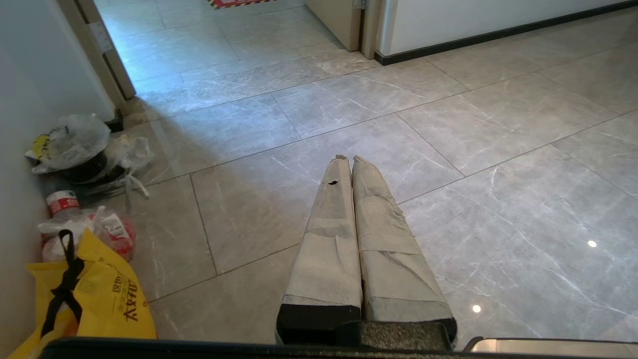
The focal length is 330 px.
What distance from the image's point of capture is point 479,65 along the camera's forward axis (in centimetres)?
165.9

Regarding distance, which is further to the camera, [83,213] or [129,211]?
[129,211]

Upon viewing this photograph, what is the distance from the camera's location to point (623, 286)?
81.8cm

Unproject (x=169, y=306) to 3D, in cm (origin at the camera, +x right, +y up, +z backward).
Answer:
(-36.7, -29.3, -78.5)

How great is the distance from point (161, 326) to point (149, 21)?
6.988 ft

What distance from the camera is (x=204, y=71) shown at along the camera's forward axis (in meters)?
1.620

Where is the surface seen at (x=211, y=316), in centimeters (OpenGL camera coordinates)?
(-25.9, -31.0, -76.8)

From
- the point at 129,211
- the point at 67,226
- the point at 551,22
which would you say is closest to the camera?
the point at 67,226

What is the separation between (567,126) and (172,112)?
1625 millimetres

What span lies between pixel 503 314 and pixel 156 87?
1.615 m

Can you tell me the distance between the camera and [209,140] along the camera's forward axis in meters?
1.226

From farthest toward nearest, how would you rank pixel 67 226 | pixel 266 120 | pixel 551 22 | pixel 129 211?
1. pixel 551 22
2. pixel 266 120
3. pixel 129 211
4. pixel 67 226

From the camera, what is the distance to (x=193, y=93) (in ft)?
4.812

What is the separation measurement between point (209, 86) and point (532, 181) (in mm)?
1378

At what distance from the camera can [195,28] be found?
2.025 meters

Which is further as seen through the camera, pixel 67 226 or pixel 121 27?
pixel 121 27

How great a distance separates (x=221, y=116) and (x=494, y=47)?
1.554 metres

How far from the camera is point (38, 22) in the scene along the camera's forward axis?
977mm

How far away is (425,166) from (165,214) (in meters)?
0.861

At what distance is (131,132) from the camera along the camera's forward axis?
126.8cm

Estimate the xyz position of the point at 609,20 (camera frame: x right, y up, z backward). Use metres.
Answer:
(1.894, 1.086, -2.111)

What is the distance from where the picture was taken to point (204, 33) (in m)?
1.969
